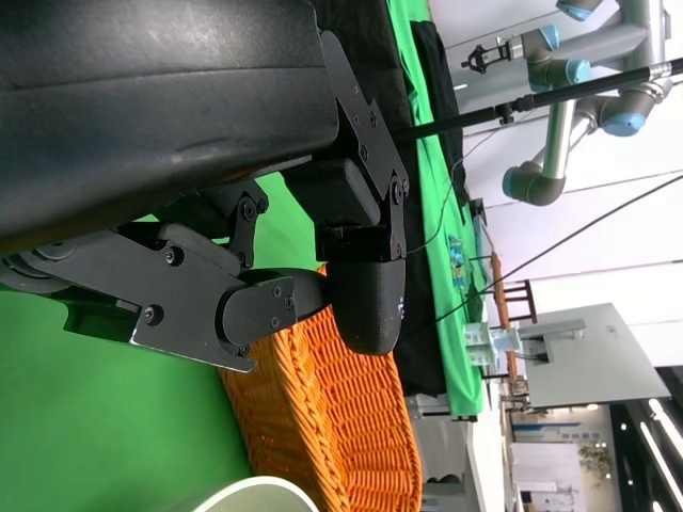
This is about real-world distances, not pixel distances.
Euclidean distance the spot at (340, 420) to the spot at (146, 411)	9.4 in.
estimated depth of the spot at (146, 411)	10.1 in.
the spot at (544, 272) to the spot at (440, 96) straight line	47.7 in.
